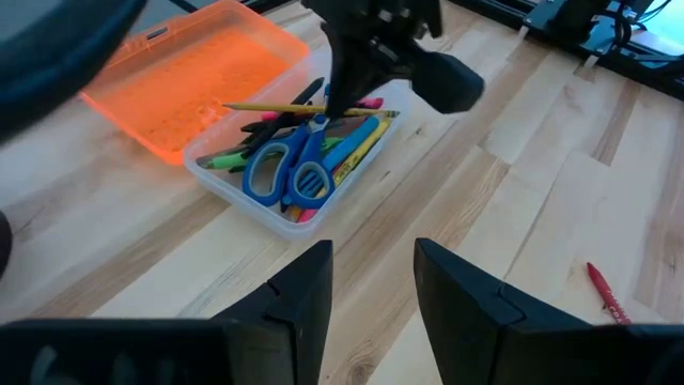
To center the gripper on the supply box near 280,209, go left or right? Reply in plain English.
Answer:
Left, I think.
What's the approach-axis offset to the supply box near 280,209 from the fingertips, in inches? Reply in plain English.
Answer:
The supply box near 280,209: 7.0 inches.
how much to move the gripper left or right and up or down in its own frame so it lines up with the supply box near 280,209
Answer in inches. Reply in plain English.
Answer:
Move the gripper 2.6 inches to the left and 2.2 inches down.
